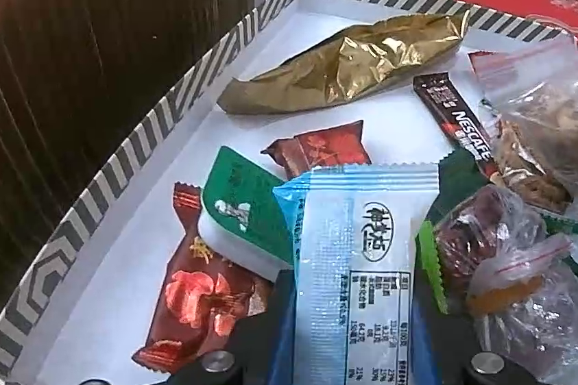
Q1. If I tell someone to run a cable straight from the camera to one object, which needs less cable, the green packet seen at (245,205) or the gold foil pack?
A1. The green packet.

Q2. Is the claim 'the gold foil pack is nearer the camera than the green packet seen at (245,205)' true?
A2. No.

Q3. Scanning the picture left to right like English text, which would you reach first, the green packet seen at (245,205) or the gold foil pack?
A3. The green packet.

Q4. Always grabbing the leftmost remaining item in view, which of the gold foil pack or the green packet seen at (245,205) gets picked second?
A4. The gold foil pack.

